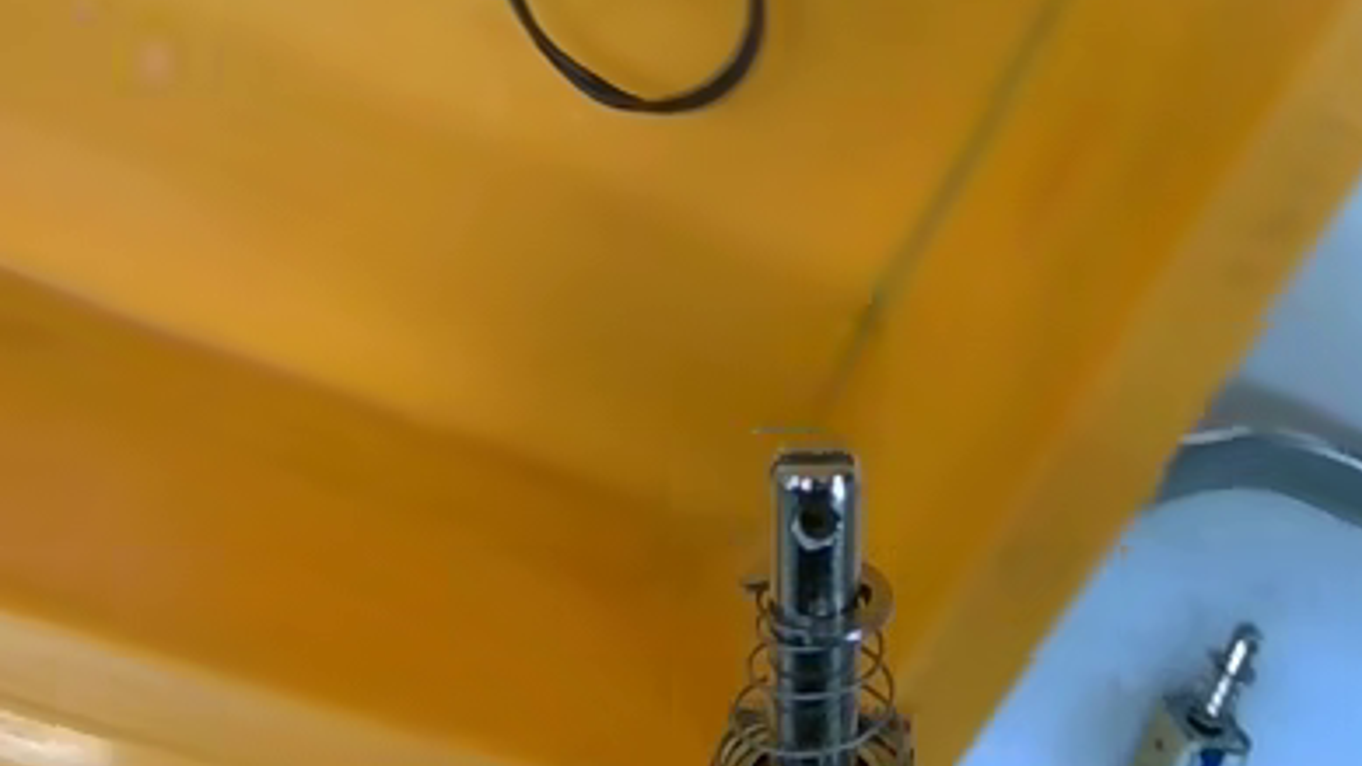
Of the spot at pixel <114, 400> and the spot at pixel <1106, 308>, the spot at pixel <1106, 308> is higher.
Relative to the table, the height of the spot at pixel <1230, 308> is 3 inches.
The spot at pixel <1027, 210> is 1 inch above the table.
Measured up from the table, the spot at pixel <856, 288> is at 0 inches.
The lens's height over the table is 8 inches.
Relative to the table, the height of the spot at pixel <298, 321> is 0 inches.
